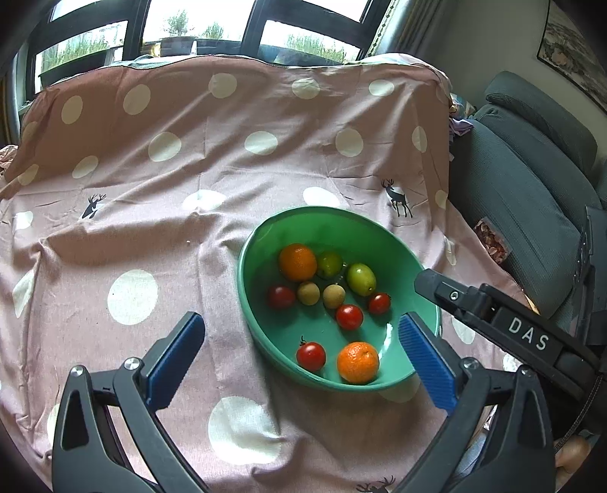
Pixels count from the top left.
Q: What's the depth of the green bowl seen at x=323, y=228 in this frame? Roughly is fine.
A: 29 centimetres
Q: Wider than 5 centimetres? I mean the red tomato seen at x=348, y=315. Yes or no?
A: no
Q: Find the distance between the red tomato seen at x=348, y=315 and the camera. Roughly is fine.
A: 24 centimetres
